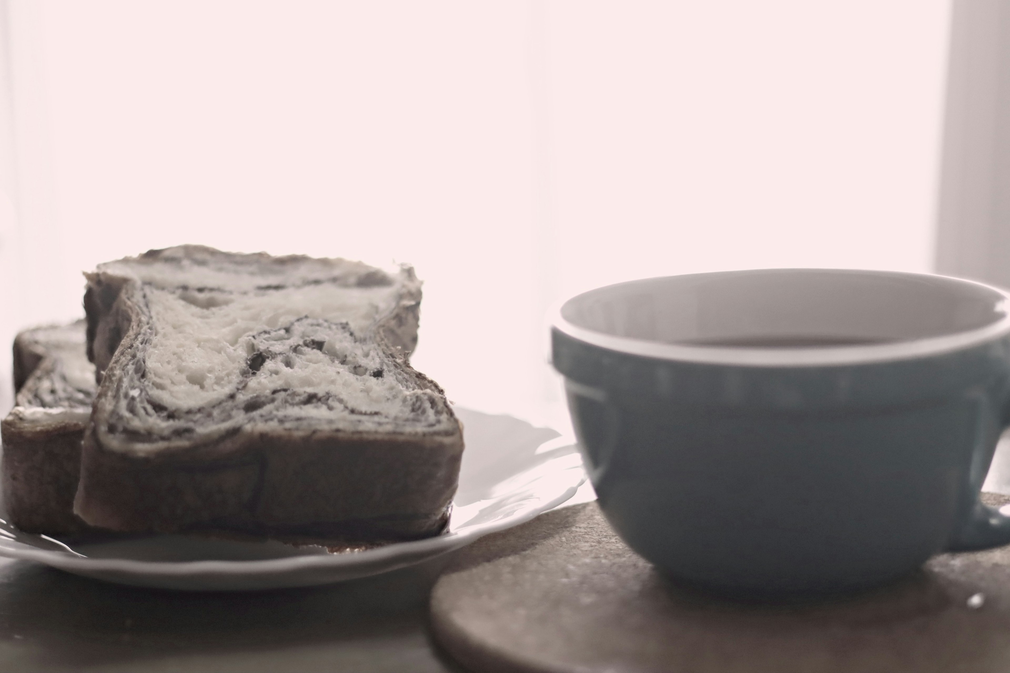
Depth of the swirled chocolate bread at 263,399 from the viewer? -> Somewhere near 15.9 inches.
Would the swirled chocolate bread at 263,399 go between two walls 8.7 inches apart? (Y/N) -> Y
